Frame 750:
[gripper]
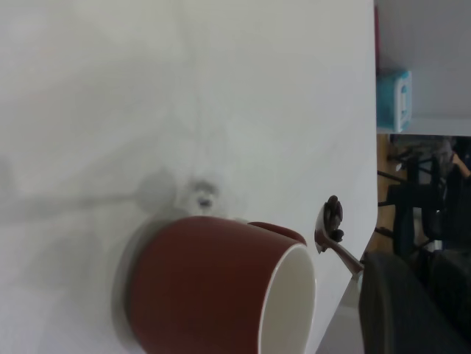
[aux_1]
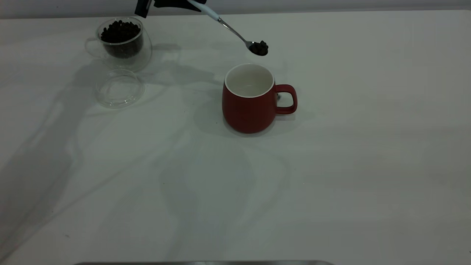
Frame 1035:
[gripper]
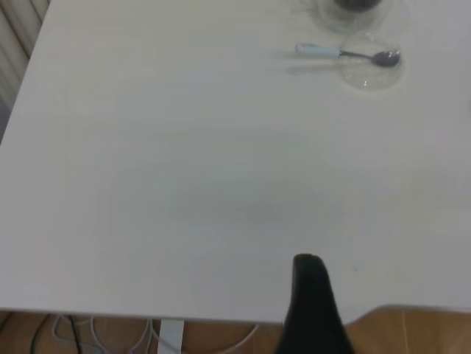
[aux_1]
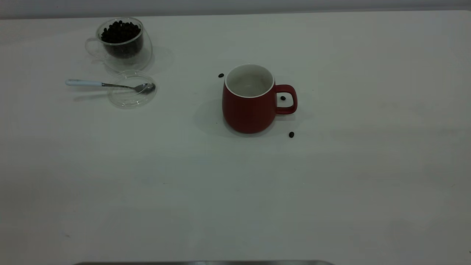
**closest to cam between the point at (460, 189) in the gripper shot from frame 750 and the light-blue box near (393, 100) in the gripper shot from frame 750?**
the light-blue box near (393, 100) in the gripper shot from frame 750

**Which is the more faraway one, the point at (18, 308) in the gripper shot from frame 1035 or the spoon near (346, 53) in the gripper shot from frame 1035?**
the spoon near (346, 53) in the gripper shot from frame 1035

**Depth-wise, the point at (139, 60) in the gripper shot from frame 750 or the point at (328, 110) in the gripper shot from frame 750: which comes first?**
the point at (139, 60) in the gripper shot from frame 750

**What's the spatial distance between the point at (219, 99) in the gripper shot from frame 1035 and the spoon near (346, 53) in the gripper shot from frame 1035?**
about 18 centimetres

